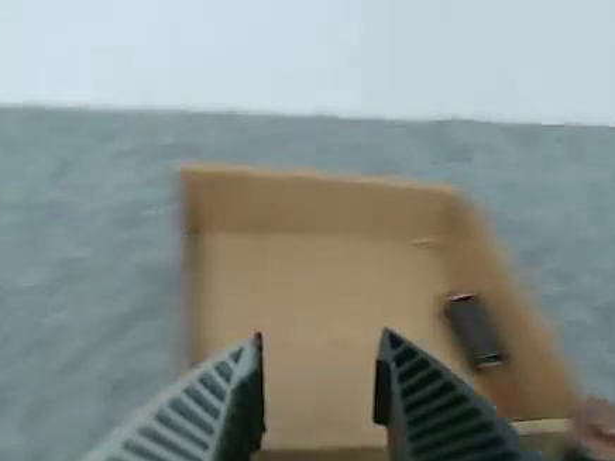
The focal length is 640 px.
1. What is the depth value of the surface at column 377, row 157?
Roughly 39.4 cm.
2. So how far away from us is the surface at column 59, row 140 in this picture?
About 35.0 cm.
3. distance the surface at column 188, row 341 and the surface at column 378, row 302
Around 9.3 cm.
4. Say the depth of the surface at column 41, row 282.
27.9 cm, roughly.
